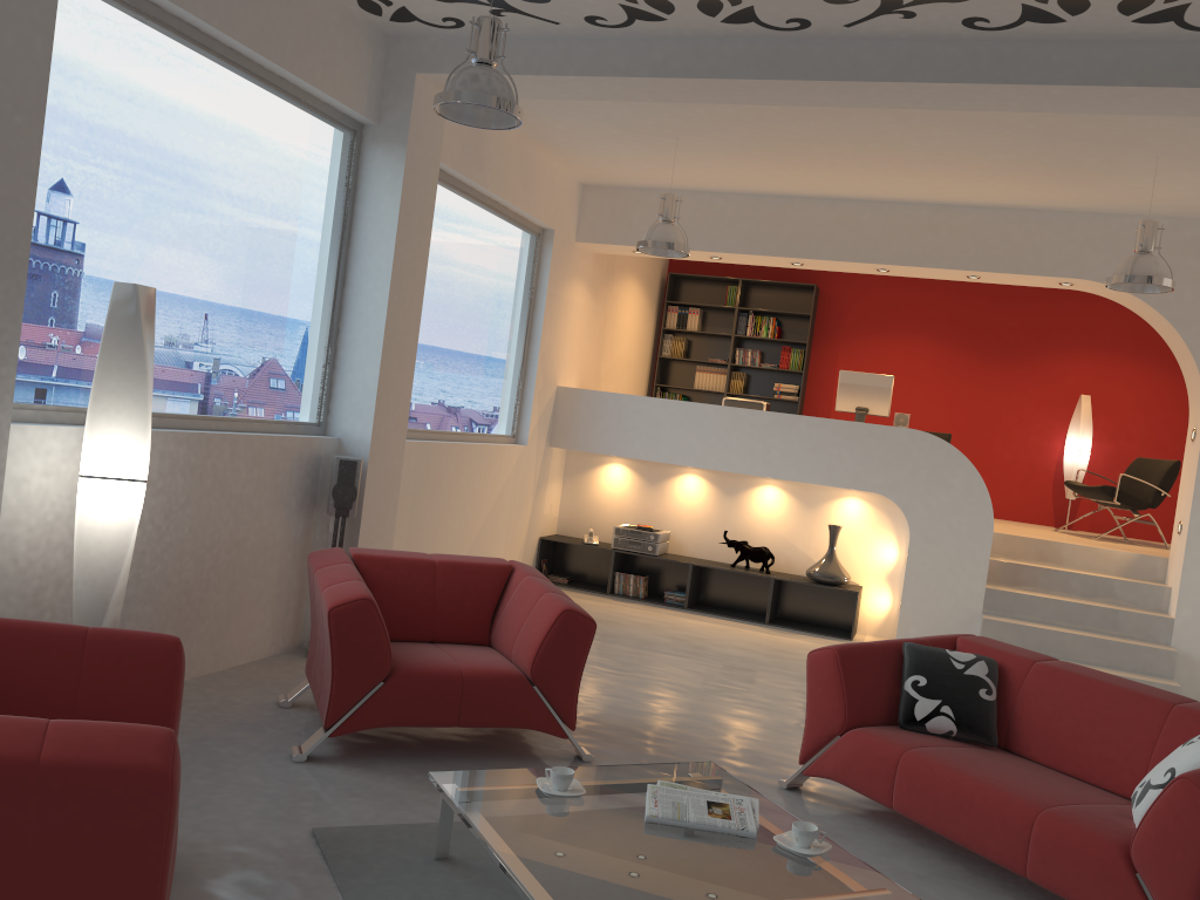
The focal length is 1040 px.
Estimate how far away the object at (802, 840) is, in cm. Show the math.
Opposite edges: (775, 833), (831, 845)
True span ≈ 17.2 cm
Apparent span = sqrt((831 - 775)^2 + (845 - 833)^2) = 57 px
Distance from the camera = focal length * true span / apparent span = 1040 * 17.2 / 57 = 313.8 cm
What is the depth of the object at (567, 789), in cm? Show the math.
Opposite edges: (536, 785), (583, 786)
True span ≈ 15.0 cm
Apparent span = sqrt((583 - 536)^2 + (786 - 785)^2) = 47 px
Distance from the camera = focal length * true span / apparent span = 1040 * 15.0 / 47 = 331.9 cm
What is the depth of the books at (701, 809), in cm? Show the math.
Opposite edges: (645, 800), (758, 816)
True span ≈ 36.5 cm
Apparent span = sqrt((758 - 645)^2 + (816 - 800)^2) = 114 px
Distance from the camera = focal length * true span / apparent span = 1040 * 36.5 / 114 = 333.0 cm
